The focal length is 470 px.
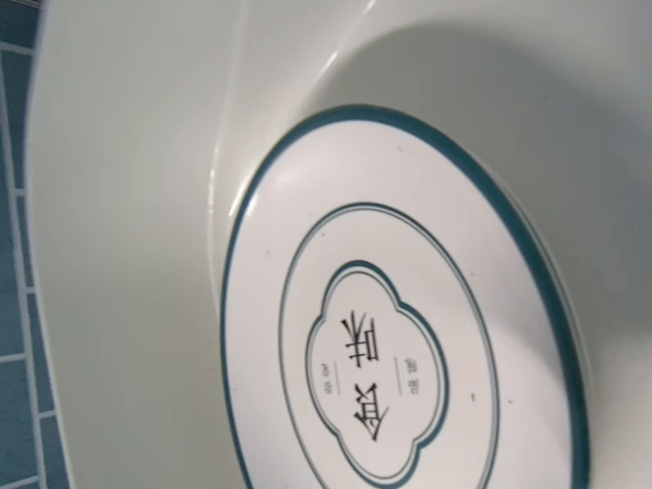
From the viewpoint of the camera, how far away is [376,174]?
0.155m

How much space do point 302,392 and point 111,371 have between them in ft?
0.295

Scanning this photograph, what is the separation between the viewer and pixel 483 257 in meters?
0.127

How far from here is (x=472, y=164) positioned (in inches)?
5.06

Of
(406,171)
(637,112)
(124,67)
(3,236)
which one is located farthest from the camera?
(3,236)

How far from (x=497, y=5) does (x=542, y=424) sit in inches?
4.37

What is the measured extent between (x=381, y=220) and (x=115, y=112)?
0.117 meters

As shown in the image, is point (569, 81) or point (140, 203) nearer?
point (569, 81)

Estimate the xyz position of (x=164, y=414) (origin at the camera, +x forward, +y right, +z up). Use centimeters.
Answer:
(23.5, -7.2, -7.5)

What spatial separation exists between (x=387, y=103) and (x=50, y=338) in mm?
170

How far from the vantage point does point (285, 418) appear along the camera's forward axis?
20.8cm

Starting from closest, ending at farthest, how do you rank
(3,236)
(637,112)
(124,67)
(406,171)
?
1. (637,112)
2. (406,171)
3. (124,67)
4. (3,236)

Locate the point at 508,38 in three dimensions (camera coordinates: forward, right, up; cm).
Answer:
(13.4, 5.3, 5.5)

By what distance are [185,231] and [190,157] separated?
0.035m

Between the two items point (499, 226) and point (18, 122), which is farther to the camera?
point (18, 122)

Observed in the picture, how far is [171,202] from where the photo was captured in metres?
0.244

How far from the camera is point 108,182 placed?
9.09 inches

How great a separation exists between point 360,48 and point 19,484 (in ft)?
1.899

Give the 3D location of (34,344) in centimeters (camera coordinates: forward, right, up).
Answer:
(56.3, -29.1, -10.2)

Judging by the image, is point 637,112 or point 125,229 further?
point 125,229

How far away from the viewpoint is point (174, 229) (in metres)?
0.249

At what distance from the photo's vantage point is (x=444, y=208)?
136 millimetres

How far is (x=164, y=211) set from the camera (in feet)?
0.803
